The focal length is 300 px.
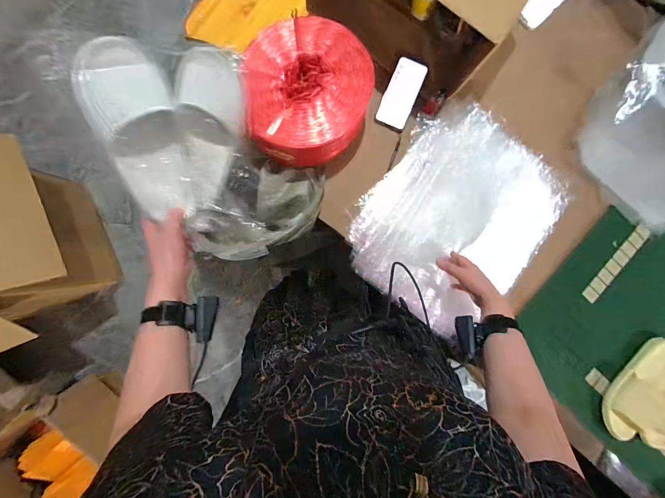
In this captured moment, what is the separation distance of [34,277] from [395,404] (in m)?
1.254

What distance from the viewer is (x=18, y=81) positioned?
140.5 centimetres

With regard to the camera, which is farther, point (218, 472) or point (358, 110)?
point (358, 110)

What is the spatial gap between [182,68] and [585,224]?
1.025 meters

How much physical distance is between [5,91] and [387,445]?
208.6 cm

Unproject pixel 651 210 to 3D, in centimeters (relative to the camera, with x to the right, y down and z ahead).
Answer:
(86.6, -10.5, 80.2)

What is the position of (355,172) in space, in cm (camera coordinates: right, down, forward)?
(6.0, -19.4, 76.5)

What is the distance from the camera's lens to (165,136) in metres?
0.479

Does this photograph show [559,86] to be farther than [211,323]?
Yes

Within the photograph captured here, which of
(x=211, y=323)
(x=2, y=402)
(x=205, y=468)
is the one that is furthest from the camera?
(x=2, y=402)

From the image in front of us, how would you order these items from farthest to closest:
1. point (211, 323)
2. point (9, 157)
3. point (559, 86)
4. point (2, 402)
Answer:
point (2, 402) > point (9, 157) > point (559, 86) > point (211, 323)

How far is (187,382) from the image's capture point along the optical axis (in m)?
0.444

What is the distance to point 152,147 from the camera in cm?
46.4

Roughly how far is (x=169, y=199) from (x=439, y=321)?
619mm

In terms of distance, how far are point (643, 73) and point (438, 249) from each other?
0.598m

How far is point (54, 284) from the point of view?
1063mm

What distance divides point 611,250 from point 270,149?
0.930 metres

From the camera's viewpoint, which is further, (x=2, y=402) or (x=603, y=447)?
(x=2, y=402)

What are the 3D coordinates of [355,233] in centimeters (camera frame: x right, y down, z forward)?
(5.5, -3.8, 70.9)

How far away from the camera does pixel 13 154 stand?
35.69 inches

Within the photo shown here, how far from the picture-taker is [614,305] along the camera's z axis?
2.846ft

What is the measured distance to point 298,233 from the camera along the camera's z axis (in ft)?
2.198

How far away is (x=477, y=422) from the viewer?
0.852 feet
